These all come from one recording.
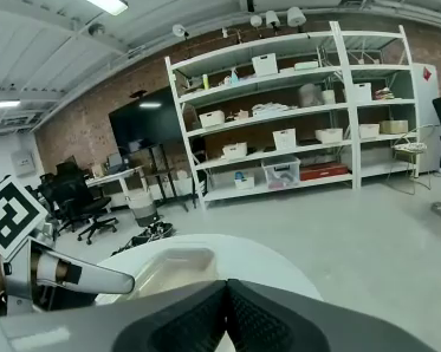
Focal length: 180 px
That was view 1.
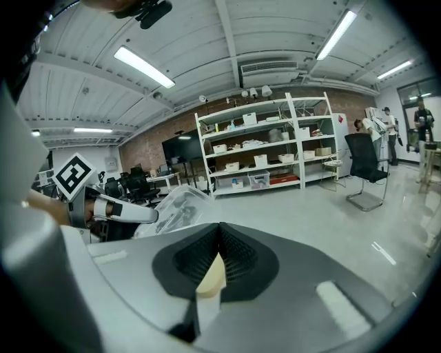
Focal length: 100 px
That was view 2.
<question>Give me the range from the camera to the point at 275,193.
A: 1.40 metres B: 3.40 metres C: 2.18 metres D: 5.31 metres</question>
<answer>C</answer>
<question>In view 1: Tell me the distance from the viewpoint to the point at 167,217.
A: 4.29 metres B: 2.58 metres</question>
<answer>B</answer>
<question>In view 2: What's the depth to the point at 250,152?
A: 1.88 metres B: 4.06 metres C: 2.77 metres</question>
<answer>C</answer>
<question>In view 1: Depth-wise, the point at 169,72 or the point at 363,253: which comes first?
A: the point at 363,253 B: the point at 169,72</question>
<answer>A</answer>
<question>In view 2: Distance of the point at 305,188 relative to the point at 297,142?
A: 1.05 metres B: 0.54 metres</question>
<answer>A</answer>
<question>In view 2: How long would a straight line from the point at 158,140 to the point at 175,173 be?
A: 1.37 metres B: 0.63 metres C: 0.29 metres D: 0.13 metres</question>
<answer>A</answer>
